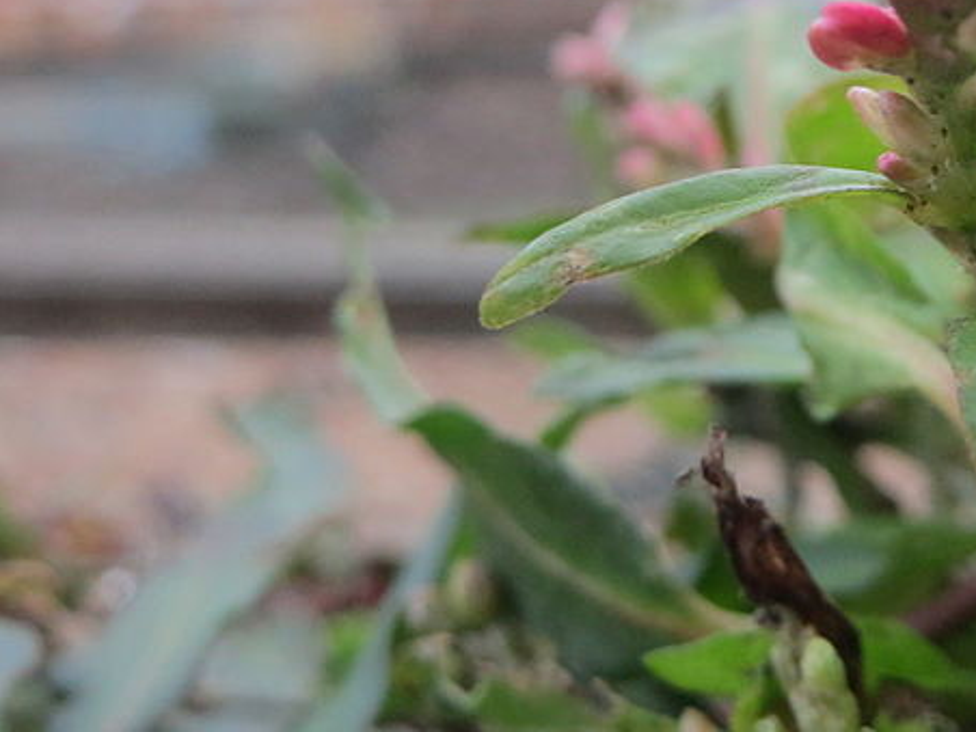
Q1. What's the range from the camera to the flower bud cluster at (944,16)? Tell me briefly.
A1. Roughly 148 millimetres.

Q2. Quick one: depth of the brown withered leaf at (774,562)? Tell me briefly.
A2. 150 millimetres, roughly.

Q3. how far away is the point at (817,327) from the flower bud cluster at (944,16)
Tell me briefly.
A3. About 18 millimetres.

Q4. Judging from the image, how far is the brown withered leaf at (774,562) from the green leaf at (653,227)? Tell me briefly.
A4. Close to 19 millimetres.

Q5. What is the distance between the camera and the point at (685,139)? Tell me briefly.
A5. Its depth is about 156 millimetres.

Q6. 60 millimetres — is the green leaf at (653,227) closer than that to the camera?
A6. No

Q7. what is distance of the point at (817,327) to the camera
Tell me briefly.
A7. Roughly 152 millimetres from the viewpoint.

Q8. Depth estimate for the point at (756,89), please. Tell me briefly.
A8. Close to 158 millimetres.

